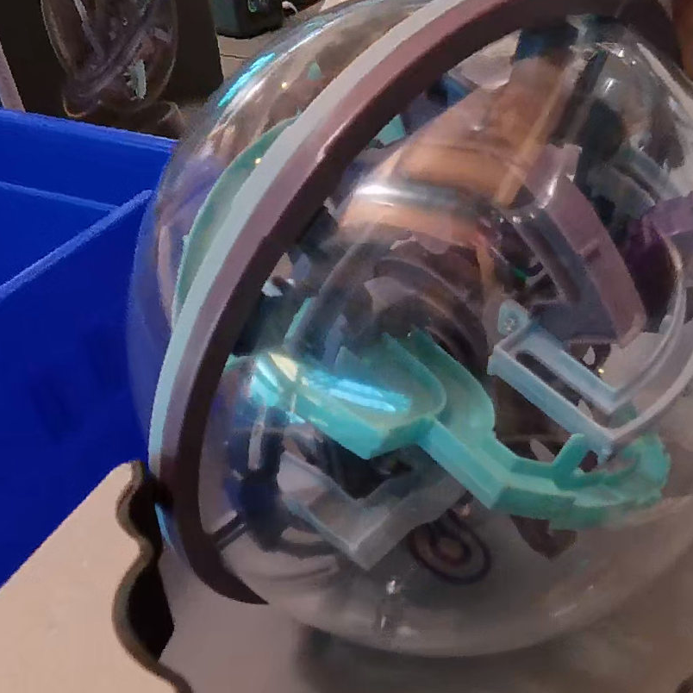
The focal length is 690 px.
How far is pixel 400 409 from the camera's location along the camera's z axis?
0.375 ft

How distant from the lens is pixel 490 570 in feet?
0.407

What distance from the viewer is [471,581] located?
0.412ft

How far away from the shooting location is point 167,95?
52.3 centimetres

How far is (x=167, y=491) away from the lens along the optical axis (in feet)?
0.406

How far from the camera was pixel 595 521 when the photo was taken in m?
0.118

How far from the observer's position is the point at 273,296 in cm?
11.9
